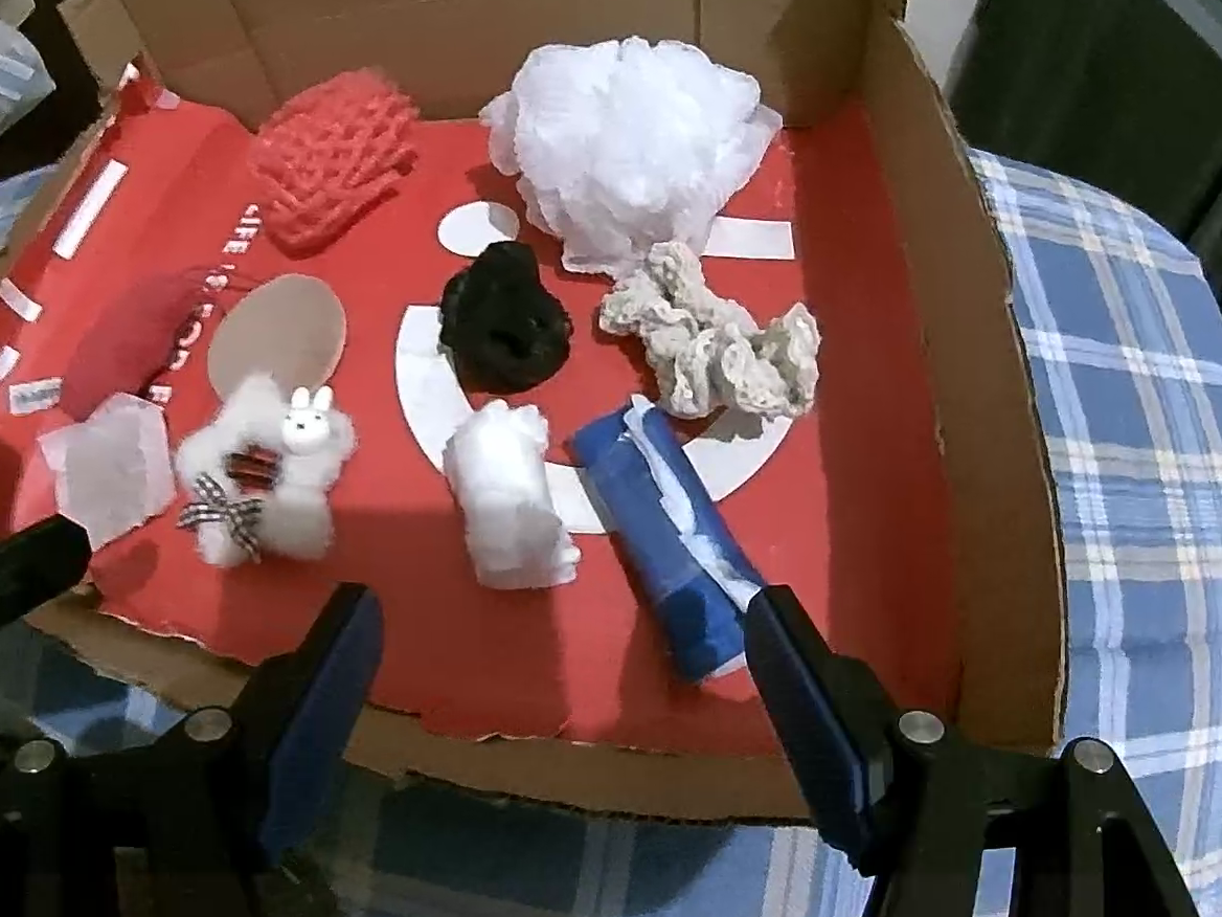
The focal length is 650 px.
Rejecting the object shown higher in the frame, which of the blue roll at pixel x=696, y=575 or the black fluffy ball would be chosen?
Answer: The blue roll
Which of the blue roll or the black fluffy ball could be slid left, as the camera sees it, without getting any closer to the other?
Answer: The black fluffy ball
To grab the black fluffy ball from the side while staying clear of the blue roll, approach from its left or right side, camera's view?
Answer: Left
Scanning this photo from top to bottom, which of the black fluffy ball or the blue roll do you reach last?
Answer: The blue roll
